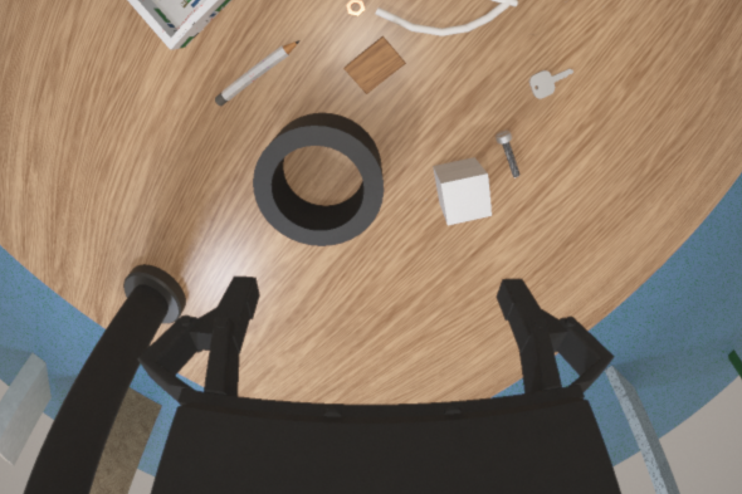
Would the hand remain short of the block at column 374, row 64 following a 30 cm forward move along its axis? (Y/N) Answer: N
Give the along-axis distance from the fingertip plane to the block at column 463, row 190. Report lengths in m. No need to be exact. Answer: About 0.15 m along the axis.
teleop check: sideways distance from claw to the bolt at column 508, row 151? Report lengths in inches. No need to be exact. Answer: Best guess: 5 in to the right.
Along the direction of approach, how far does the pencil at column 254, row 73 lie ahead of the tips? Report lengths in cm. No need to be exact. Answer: It's 19 cm.
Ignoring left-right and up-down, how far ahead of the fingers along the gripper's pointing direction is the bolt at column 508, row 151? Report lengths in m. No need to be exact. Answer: About 0.18 m, forward only.
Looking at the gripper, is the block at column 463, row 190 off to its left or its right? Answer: right
